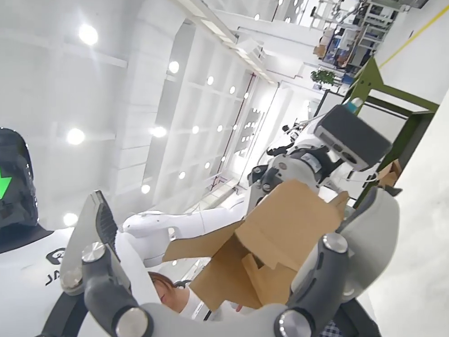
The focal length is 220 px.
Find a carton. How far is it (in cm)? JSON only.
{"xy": [298, 215], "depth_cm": 20.6}
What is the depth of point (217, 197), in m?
6.938
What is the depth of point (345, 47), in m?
4.387
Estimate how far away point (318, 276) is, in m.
0.070
